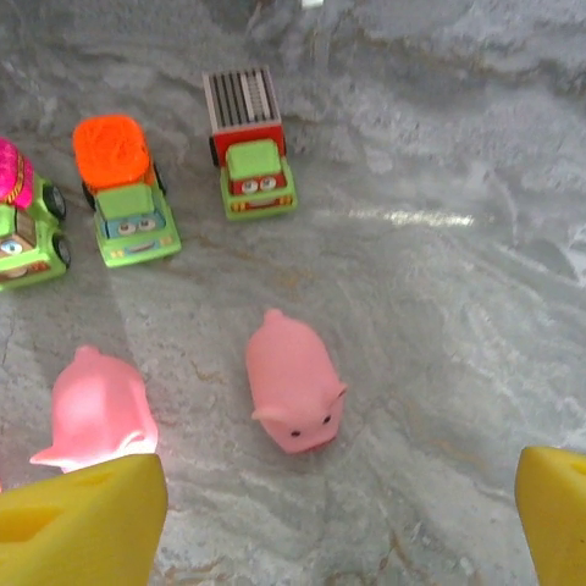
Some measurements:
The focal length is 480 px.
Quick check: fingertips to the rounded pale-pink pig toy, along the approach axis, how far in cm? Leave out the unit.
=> 5.8
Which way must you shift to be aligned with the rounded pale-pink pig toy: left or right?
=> left
